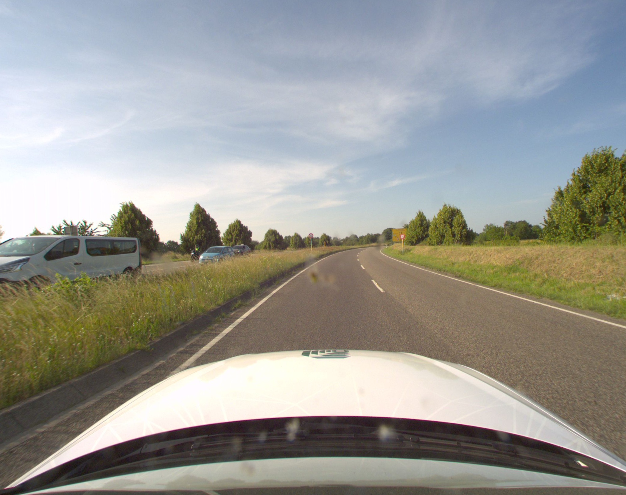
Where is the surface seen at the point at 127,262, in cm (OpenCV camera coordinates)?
(-753, 59, 1196)

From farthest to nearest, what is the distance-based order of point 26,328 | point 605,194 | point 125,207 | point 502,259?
1. point 125,207
2. point 605,194
3. point 502,259
4. point 26,328

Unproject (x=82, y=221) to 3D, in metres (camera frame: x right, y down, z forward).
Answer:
(-36.34, -4.05, 46.58)

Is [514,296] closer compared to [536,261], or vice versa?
[514,296]

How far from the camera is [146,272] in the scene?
30.1 ft

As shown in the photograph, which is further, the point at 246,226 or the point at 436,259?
the point at 246,226

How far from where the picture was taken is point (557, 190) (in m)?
17.1

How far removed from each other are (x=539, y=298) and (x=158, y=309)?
968 cm

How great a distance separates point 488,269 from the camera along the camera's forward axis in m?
13.5

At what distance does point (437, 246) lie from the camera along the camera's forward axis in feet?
96.1

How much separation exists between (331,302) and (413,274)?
26.5 ft

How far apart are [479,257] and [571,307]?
972cm

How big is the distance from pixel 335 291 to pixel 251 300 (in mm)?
2805

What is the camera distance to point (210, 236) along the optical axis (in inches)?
2062

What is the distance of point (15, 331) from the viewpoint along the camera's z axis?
12.5 feet

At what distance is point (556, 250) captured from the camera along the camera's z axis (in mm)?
11351

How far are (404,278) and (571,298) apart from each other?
240 inches

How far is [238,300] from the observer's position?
7.62m

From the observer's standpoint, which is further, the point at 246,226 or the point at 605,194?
the point at 246,226

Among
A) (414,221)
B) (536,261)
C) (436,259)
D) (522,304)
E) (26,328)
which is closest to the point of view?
(26,328)

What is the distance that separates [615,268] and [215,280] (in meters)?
12.1

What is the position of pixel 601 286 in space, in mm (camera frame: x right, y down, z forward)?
(8077, 1070, 7874)

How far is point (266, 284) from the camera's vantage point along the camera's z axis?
11.0m
